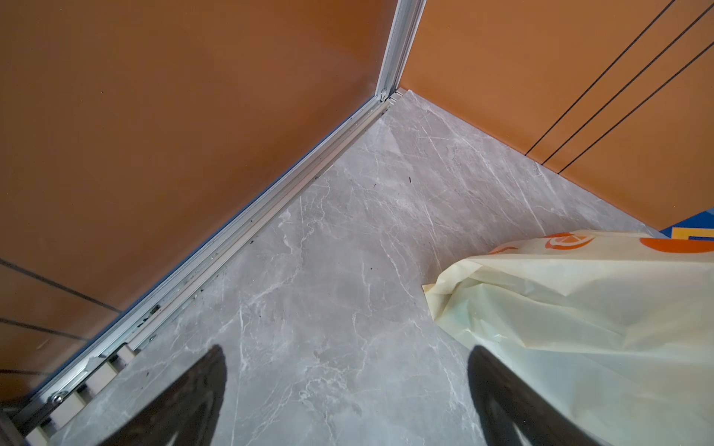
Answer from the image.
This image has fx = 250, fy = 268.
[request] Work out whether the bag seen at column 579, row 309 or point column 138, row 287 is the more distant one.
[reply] Point column 138, row 287.
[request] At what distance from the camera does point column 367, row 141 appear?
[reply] 45.3 cm.
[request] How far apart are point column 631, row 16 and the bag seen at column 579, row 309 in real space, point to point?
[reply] 42.7 cm.
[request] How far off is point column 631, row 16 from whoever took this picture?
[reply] 35.4 cm.
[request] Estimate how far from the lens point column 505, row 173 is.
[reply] 47.3 cm.
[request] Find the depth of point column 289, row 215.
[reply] 35.2 cm.
